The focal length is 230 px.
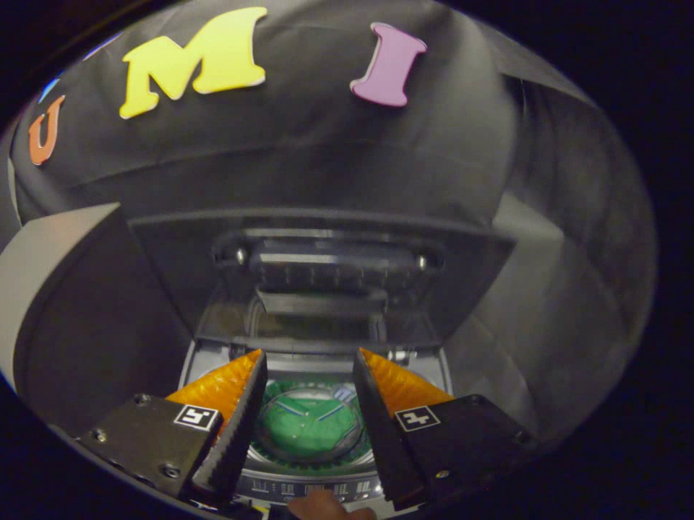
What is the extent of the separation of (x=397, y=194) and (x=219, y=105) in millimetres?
500

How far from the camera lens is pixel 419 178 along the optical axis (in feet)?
1.785

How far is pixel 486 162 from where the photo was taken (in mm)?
436

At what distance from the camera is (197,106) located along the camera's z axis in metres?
0.302

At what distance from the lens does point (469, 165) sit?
46.5 cm

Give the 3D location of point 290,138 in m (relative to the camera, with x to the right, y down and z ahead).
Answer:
(-0.112, -0.307, 0.431)

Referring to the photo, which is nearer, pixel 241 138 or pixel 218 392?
pixel 218 392

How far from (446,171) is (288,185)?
0.392 meters

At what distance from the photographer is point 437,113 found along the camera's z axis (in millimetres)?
419

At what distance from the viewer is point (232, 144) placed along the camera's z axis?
40.5 cm

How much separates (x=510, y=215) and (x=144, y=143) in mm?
904

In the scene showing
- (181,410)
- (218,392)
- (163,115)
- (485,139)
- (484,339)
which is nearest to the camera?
(181,410)

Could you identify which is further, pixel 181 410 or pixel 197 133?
pixel 197 133

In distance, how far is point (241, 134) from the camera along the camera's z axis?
1.285 ft

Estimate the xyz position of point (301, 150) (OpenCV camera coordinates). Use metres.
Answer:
(-0.093, -0.282, 0.460)

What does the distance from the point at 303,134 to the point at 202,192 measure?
0.964 ft

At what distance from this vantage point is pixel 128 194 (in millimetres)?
403
